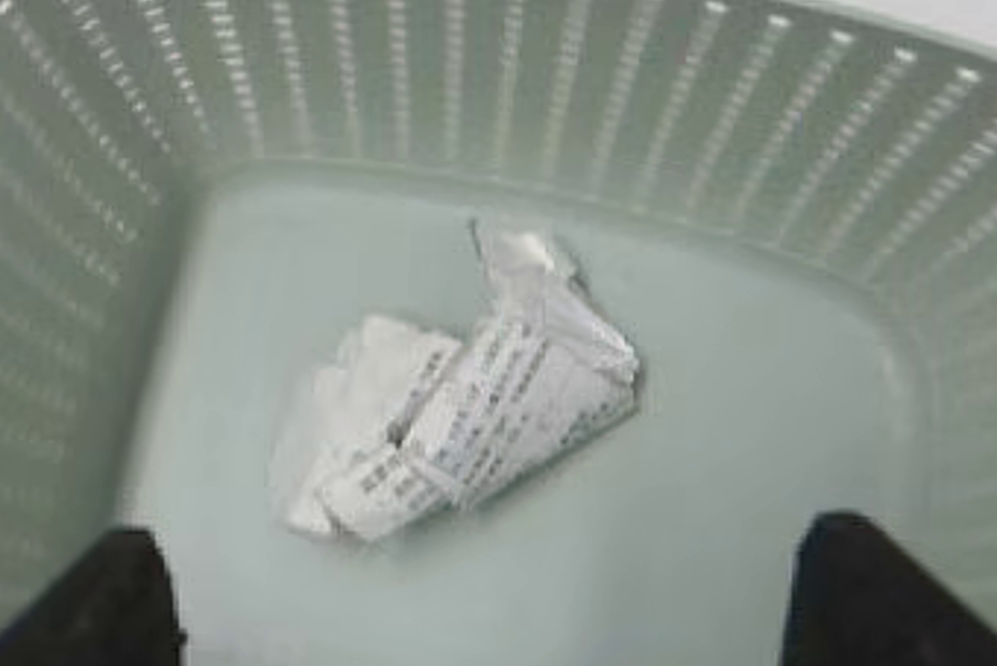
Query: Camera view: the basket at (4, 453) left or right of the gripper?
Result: left
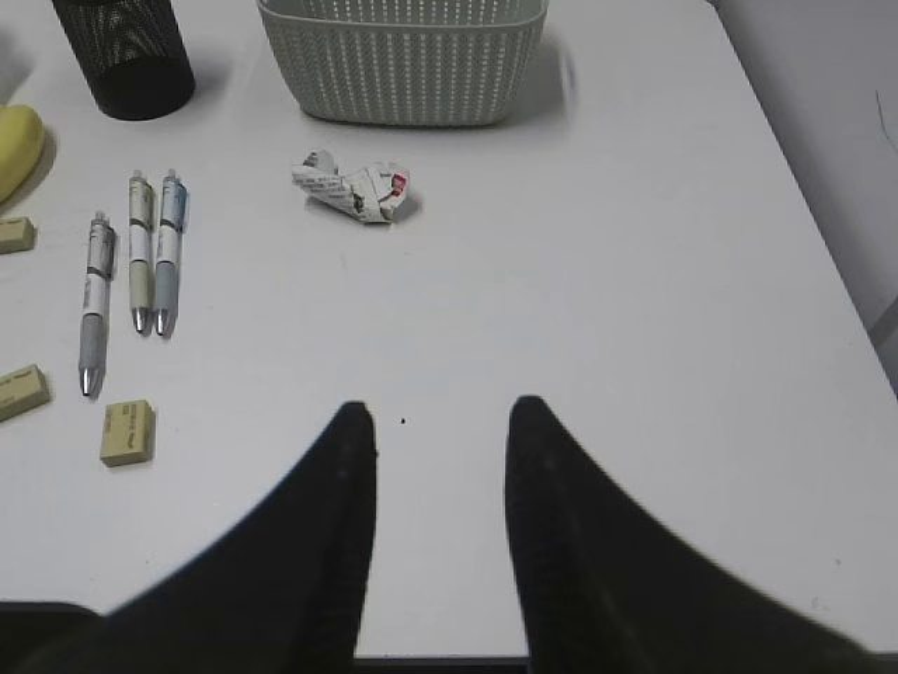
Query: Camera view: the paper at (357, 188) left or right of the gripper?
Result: left
